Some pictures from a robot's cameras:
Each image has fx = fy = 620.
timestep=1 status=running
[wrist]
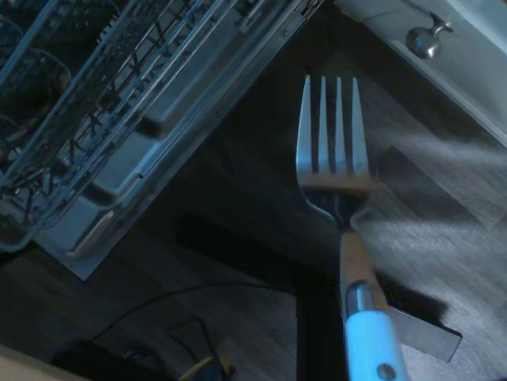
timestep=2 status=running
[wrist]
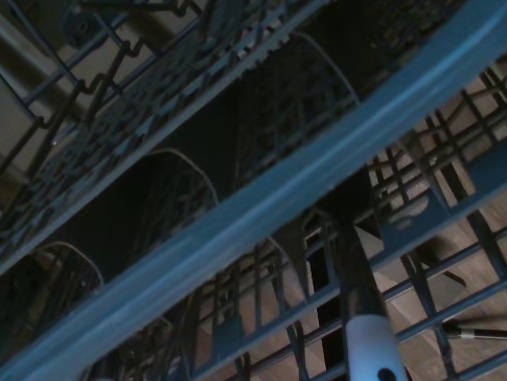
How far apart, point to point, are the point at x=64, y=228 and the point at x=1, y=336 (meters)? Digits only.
0.06
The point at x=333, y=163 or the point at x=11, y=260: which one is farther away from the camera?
point at x=11, y=260
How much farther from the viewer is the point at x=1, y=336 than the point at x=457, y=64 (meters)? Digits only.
0.14
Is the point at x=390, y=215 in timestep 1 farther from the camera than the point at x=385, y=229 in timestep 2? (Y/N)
Y
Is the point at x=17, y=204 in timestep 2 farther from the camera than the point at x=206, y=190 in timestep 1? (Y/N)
N
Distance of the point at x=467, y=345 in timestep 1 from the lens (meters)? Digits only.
1.33
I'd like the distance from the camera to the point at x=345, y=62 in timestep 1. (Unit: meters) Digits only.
1.19
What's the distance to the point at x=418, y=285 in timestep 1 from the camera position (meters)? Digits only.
1.30
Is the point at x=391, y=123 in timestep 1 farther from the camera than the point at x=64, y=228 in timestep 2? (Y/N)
Y
